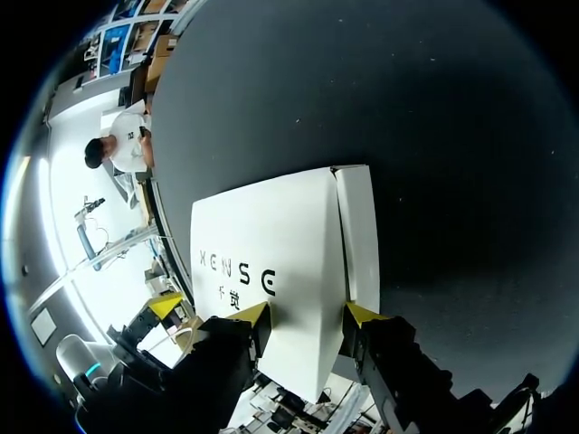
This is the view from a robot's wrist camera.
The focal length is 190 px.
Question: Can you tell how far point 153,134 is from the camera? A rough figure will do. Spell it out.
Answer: Four hundred forty millimetres.

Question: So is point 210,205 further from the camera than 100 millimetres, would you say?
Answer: Yes.

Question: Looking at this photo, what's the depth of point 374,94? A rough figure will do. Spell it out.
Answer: Eighty-seven millimetres.

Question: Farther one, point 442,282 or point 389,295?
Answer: Point 389,295.

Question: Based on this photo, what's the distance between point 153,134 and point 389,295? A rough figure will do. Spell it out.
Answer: Seven hundred sixty-five millimetres.

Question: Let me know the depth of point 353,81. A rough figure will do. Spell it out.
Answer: Ninety millimetres.

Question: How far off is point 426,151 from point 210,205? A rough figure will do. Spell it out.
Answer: One hundred eighty-five millimetres.

